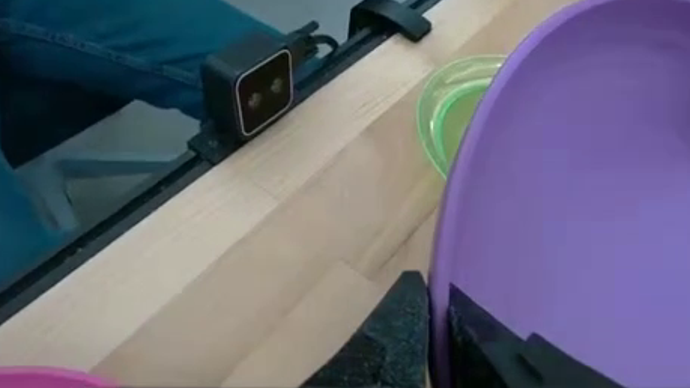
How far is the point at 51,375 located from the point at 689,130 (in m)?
0.24

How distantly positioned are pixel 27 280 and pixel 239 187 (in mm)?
107

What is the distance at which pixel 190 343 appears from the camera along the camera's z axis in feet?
0.72

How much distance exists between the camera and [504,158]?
12.8 centimetres

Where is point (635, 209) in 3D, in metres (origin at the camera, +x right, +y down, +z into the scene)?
(0.092, 0.005, 0.148)

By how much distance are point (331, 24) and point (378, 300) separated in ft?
5.17

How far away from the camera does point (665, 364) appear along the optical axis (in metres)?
0.14

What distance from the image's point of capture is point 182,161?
27.8 cm

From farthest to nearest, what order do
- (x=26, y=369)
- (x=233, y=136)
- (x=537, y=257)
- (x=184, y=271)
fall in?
(x=233, y=136), (x=184, y=271), (x=26, y=369), (x=537, y=257)

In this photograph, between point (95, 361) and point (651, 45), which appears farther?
point (95, 361)

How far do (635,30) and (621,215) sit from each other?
0.06 metres

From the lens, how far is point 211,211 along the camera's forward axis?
0.856 feet

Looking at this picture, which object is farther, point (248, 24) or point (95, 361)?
point (248, 24)

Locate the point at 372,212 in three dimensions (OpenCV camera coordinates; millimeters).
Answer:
(16, 11, 273)

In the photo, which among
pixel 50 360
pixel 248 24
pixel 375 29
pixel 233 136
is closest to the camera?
pixel 50 360

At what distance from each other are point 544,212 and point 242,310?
0.494 ft

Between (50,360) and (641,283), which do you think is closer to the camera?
(641,283)

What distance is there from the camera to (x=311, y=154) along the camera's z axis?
0.29 metres

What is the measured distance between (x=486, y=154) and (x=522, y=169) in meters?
0.01

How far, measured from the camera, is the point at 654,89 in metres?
0.15

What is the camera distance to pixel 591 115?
0.14 meters

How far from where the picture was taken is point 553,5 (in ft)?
1.41

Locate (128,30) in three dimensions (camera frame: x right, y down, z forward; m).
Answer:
(-0.259, -0.196, 0.604)
